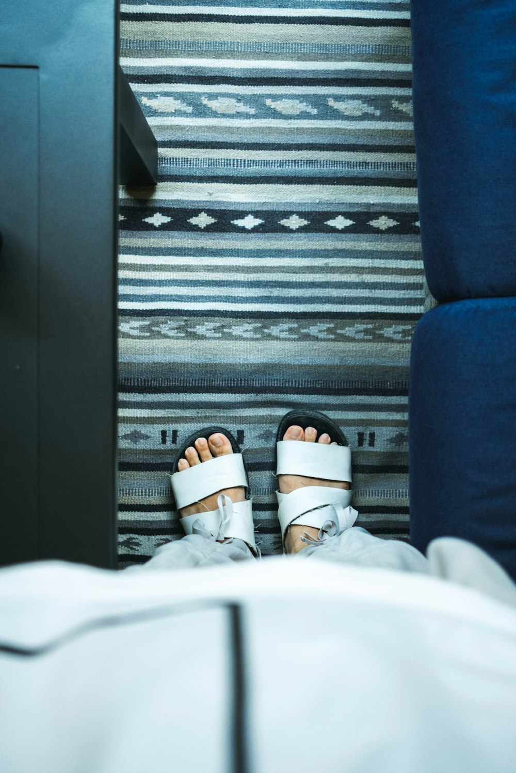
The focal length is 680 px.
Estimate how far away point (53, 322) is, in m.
0.591
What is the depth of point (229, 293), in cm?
95.4
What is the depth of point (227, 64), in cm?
95.1
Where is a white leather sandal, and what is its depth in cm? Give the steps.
Pixel: (318, 466)
Opposite edges: (307, 410), (321, 542)
Span in pixels = sqrt((321 - 307)^2 + (542 - 410)^2) = 133 px
Physical span ≈ 18.5 cm
Depth = focal length * physical span / span in pixels = 680 * 18.5 / 133 = 94.6 cm
